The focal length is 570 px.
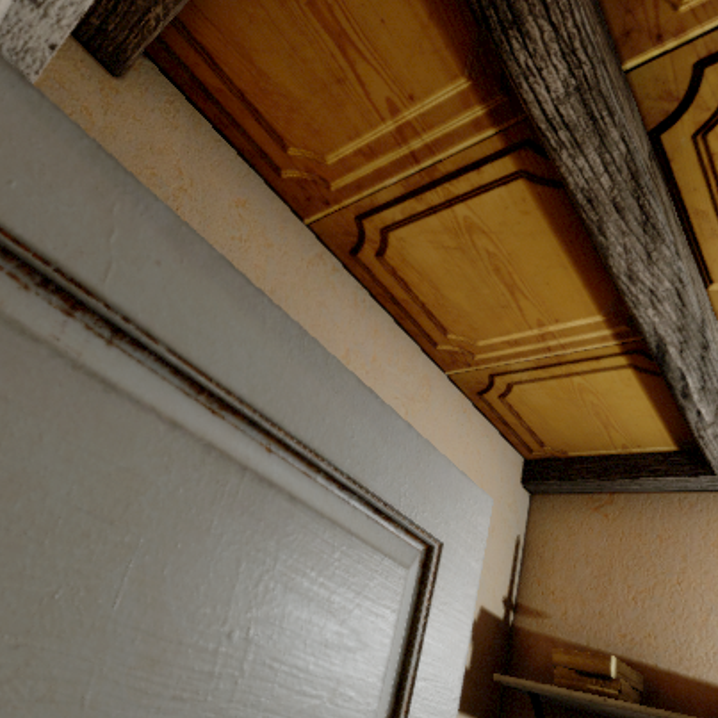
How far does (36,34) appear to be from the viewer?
25.8 inches

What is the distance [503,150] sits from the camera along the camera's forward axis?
4.70 feet

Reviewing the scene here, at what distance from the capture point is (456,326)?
2.01 metres

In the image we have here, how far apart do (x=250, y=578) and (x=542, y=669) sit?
79.6 inches

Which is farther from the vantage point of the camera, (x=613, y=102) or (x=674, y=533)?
(x=674, y=533)

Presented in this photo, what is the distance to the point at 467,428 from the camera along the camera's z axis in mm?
2340

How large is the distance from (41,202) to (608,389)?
1.96 metres

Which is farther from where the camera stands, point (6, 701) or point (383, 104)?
point (383, 104)

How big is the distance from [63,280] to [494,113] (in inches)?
43.4

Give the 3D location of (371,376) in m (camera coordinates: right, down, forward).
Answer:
(0.04, 0.07, 1.91)

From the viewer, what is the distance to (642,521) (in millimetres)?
2319

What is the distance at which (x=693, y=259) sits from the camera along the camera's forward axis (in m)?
1.55

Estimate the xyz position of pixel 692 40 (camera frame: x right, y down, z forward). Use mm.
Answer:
(600, -569, 1166)

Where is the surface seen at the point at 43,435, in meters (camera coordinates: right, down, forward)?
(-0.29, 0.07, 0.49)

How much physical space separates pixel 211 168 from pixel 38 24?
91 centimetres

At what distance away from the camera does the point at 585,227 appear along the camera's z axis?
5.09 ft

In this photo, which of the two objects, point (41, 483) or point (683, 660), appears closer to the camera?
point (41, 483)

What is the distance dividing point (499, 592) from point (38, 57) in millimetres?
2319

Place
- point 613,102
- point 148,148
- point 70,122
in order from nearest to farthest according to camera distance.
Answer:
point 70,122, point 613,102, point 148,148

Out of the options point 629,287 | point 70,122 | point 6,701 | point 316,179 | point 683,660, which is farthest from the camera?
point 683,660

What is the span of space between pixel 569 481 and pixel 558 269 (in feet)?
3.86

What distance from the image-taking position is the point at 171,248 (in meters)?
0.64

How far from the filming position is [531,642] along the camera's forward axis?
2272 millimetres
